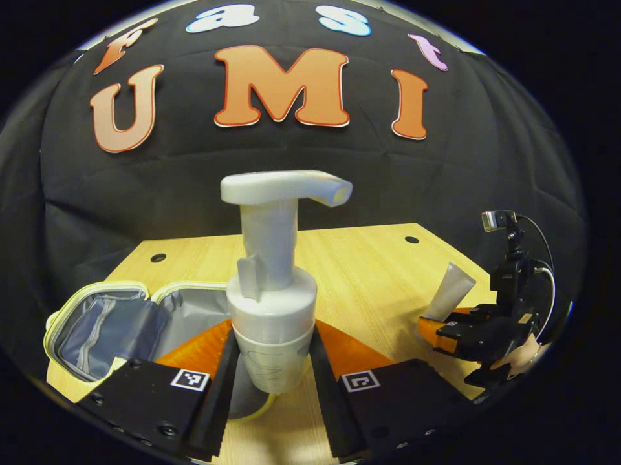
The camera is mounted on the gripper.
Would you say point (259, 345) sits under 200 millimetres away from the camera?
Yes
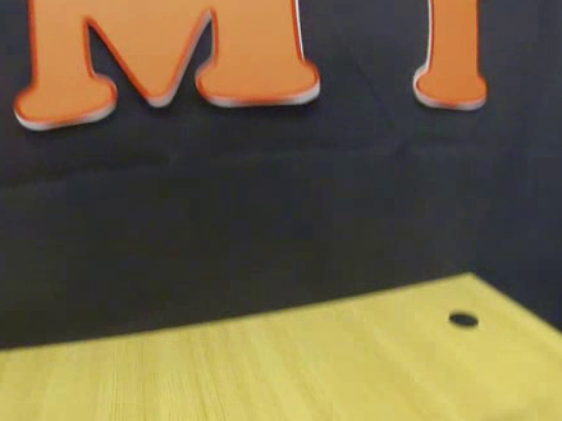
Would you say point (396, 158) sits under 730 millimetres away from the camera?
Yes
